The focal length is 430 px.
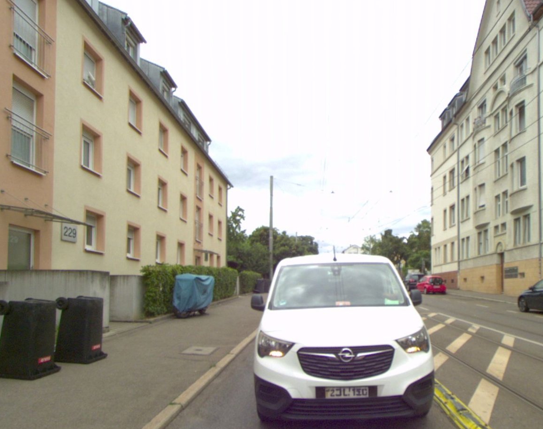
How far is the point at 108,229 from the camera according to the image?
15708 millimetres

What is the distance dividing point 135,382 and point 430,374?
446 centimetres

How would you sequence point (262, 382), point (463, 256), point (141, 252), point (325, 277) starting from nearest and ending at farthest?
point (262, 382) → point (325, 277) → point (141, 252) → point (463, 256)

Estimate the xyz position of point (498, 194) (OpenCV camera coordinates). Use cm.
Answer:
(1545, -132, 2800)

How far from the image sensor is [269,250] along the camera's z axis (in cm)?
4200

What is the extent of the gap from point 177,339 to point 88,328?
3.46 metres

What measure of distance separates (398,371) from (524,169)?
25134 mm

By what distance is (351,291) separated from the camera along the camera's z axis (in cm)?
583

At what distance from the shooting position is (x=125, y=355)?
808cm

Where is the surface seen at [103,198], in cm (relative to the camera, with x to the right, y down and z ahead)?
(-554, -40, 1553)

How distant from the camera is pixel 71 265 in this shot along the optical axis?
1332 cm

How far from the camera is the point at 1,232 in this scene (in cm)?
1068

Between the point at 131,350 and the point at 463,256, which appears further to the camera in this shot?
the point at 463,256

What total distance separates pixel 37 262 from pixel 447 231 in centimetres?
3536

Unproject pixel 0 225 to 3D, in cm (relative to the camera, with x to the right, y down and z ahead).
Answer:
(-611, 35, 1068)

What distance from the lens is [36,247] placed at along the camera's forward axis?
11942 millimetres

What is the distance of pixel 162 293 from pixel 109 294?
1.56 metres

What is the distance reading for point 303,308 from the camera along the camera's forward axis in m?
6.00

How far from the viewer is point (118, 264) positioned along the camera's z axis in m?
16.3

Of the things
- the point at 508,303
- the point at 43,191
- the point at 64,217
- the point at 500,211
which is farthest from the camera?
the point at 500,211

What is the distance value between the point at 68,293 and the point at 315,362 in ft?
23.8

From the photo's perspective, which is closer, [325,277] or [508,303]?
[325,277]

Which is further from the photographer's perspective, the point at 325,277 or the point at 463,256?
the point at 463,256
